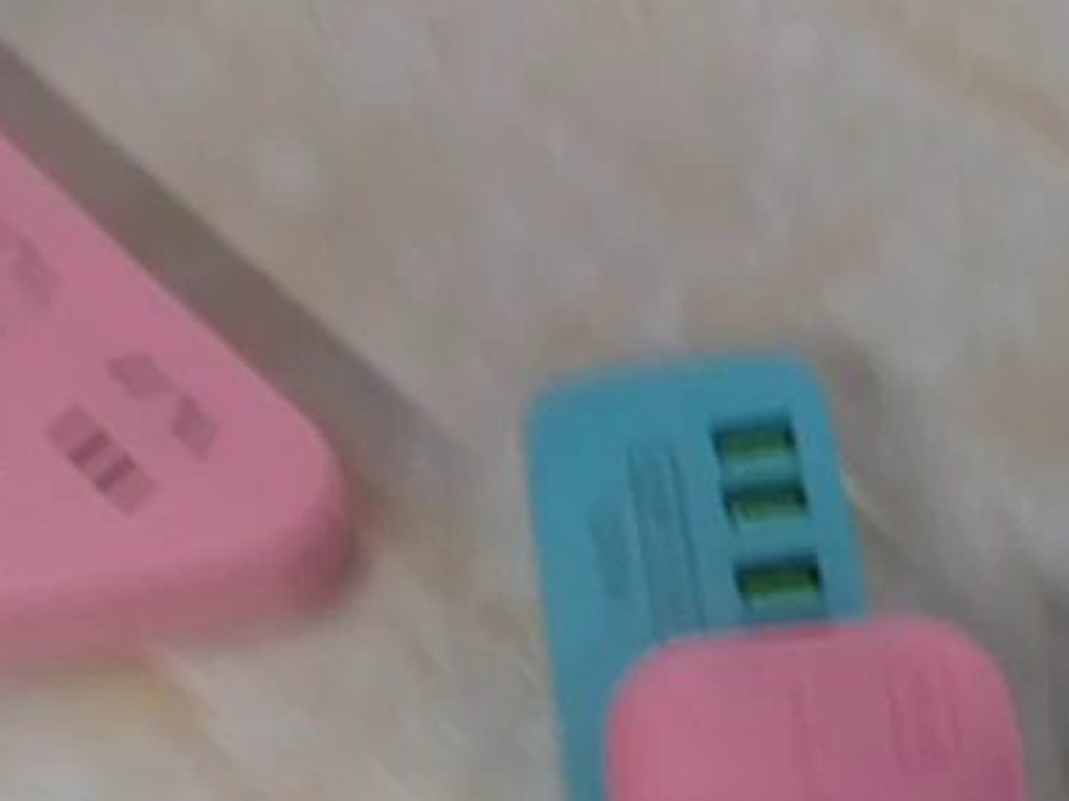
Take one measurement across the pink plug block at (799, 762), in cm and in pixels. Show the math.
Physical span: about 5.6 cm
Edge pixels: (610, 762), (1019, 762)
Apparent span = 1019 - 610 = 409 px
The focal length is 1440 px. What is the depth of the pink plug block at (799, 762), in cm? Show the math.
Distance = focal length * physical span / apparent span = 1440 * 5.6 / 409 = 19.7 cm
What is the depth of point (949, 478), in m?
0.248
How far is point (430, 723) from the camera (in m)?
0.236
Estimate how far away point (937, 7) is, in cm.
28.7
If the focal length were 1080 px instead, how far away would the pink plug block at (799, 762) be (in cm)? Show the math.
Distance = focal length * physical span / apparent span = 1080 * 5.6 / 409 = 14.8 cm
